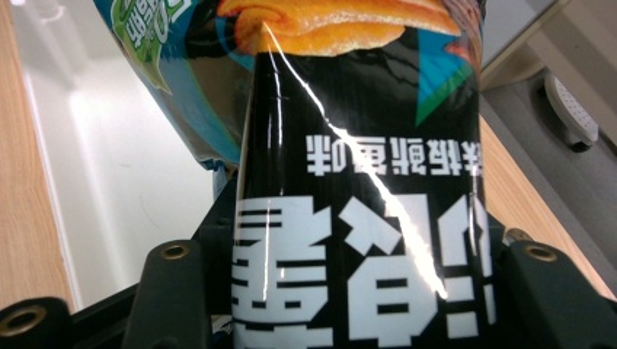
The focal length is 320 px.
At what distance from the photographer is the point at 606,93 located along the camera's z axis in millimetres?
1038

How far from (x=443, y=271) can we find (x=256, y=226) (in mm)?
37

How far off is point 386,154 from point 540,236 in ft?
1.344

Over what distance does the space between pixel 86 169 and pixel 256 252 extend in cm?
24.4

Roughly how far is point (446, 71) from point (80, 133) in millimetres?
283

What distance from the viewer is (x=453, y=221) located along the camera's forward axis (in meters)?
0.063

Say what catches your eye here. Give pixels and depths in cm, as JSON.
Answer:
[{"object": "chip bag", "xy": [355, 167], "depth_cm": 6.1}, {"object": "white bin", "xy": [109, 159], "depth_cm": 25.2}]

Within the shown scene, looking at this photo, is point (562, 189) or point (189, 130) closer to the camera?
point (189, 130)

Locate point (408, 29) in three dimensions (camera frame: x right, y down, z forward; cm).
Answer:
(2.1, -3.0, 6.5)

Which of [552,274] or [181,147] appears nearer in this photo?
[552,274]

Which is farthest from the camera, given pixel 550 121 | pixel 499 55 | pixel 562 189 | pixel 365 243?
pixel 550 121

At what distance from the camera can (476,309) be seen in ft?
0.204

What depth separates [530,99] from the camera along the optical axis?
1.612 meters

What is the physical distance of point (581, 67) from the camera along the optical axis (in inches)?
41.93

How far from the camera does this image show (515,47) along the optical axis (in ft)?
3.909

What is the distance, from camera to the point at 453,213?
6.3cm

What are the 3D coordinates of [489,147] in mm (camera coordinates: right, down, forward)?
(237, -35, 411)

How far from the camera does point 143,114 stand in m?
0.278
